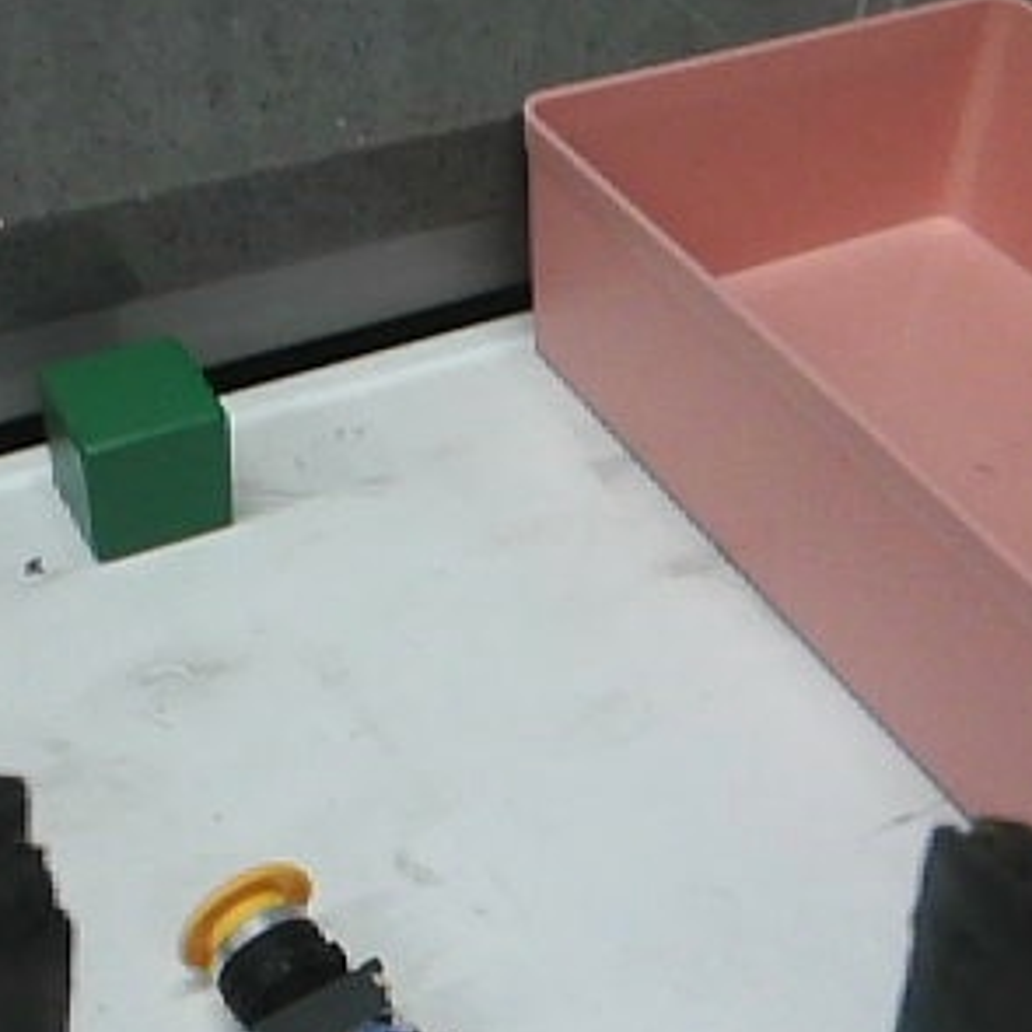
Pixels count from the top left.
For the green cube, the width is 58 millimetres.
